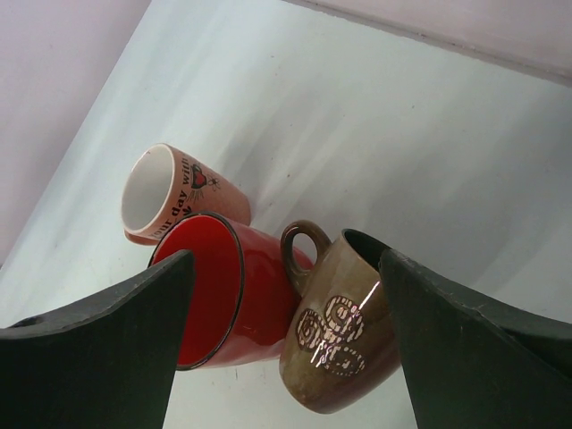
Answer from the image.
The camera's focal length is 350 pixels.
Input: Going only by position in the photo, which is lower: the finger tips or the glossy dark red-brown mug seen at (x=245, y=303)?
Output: The glossy dark red-brown mug seen at (x=245, y=303)
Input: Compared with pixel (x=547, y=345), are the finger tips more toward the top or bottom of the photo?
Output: Top
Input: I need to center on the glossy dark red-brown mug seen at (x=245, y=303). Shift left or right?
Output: Left
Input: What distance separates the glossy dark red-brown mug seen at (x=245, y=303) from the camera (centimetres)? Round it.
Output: 17 centimetres
